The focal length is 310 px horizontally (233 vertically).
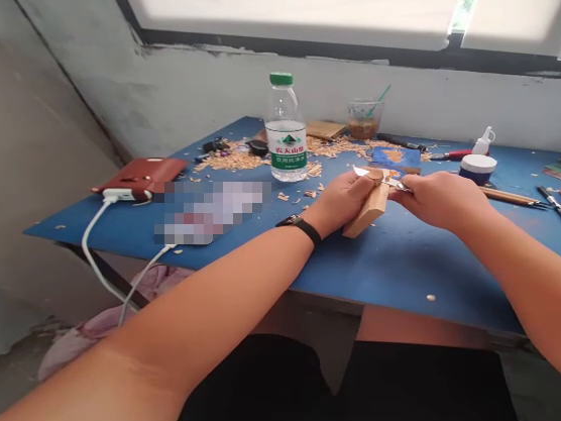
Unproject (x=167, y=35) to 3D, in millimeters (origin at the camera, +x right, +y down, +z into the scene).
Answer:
(-279, -602, 910)

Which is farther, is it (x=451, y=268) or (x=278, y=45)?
(x=278, y=45)

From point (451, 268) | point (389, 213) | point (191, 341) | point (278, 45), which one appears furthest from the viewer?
point (278, 45)

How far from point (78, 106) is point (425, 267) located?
4.509ft

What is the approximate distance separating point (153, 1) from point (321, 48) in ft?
1.41

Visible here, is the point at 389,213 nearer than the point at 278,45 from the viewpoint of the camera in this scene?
Yes

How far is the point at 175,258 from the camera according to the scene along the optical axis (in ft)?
1.49

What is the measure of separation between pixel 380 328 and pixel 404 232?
7.87 inches

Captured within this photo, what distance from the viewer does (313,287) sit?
368mm

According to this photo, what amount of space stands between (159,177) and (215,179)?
3.46 inches

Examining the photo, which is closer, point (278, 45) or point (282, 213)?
point (282, 213)

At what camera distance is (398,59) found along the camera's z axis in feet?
2.14

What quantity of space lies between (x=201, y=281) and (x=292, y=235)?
0.11 meters

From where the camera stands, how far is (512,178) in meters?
0.53

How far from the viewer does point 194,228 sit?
51.0 cm

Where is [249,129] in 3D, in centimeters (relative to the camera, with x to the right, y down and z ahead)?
(-7.1, -27.2, 84.0)

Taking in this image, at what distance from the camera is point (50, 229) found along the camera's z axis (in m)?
0.56

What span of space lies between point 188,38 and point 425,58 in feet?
2.00

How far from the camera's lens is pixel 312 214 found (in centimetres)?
39.3

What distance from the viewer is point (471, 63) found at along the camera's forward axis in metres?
0.59

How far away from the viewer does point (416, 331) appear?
0.42 meters

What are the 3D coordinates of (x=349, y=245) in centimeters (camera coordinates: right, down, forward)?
(9.4, 6.4, 42.0)

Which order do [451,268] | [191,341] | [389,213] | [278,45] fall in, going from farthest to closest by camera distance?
[278,45], [389,213], [451,268], [191,341]
